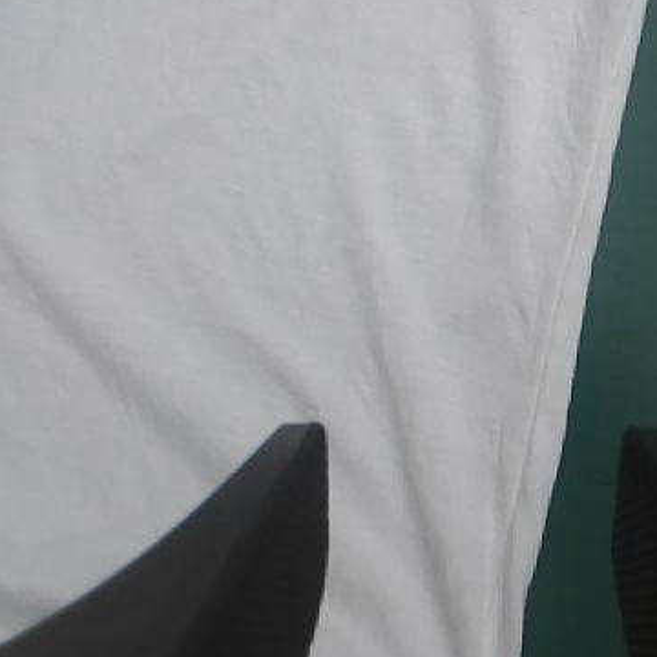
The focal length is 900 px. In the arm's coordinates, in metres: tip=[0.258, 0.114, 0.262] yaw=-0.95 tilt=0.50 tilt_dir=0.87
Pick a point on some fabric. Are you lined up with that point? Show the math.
Fabric: at (247, 132)
Where the gripper would land: (534, 417)
Error right in the image ~ -0.100 m
Error up in the image ~ 0.095 m
Image right, in the arm's axes = (cos(yaw), sin(yaw)) = (cos(-0.95), sin(-0.95)) = (0.582, -0.813)
Image up, in the arm's axes = (-sin(yaw), cos(yaw)) = (0.813, 0.582)
Move = error right * image right + error up * image up = -0.100 * (0.582, -0.813) + 0.095 * (0.813, 0.582) = (0.019, 0.137) m
Target = tip + move = (0.258, 0.114) + (0.019, 0.137) = (0.277, 0.251) m
Distance to move = sqrt(0.019**2 + 0.137**2) = 0.138 m
Lined up (within 0.02 m)? 0.138 >= 0.02, so no
